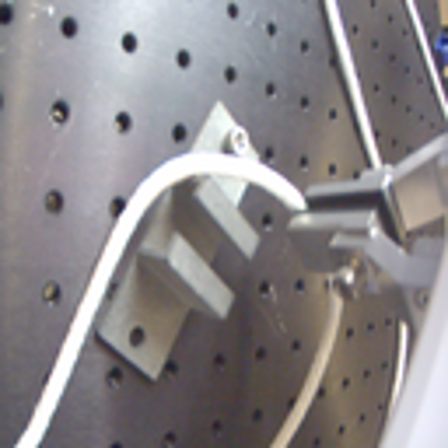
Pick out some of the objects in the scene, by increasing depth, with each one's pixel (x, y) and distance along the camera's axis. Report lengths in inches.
metal bracket: [169, 274], 5.0 in
metal screw: [236, 141], 6.3 in

